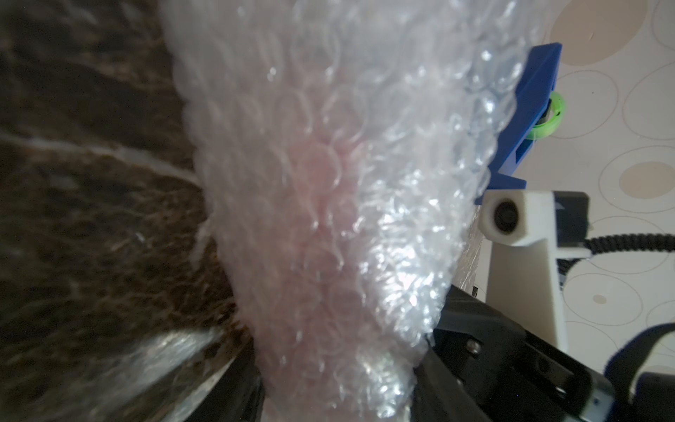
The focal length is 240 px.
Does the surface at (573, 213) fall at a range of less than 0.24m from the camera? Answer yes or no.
yes
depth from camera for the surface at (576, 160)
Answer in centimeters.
43.2cm
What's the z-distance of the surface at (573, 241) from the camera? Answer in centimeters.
13.3cm
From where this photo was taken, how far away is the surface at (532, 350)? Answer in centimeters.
12.7cm
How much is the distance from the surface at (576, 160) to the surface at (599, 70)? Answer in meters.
0.138m
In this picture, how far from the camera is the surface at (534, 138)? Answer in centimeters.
24.0cm
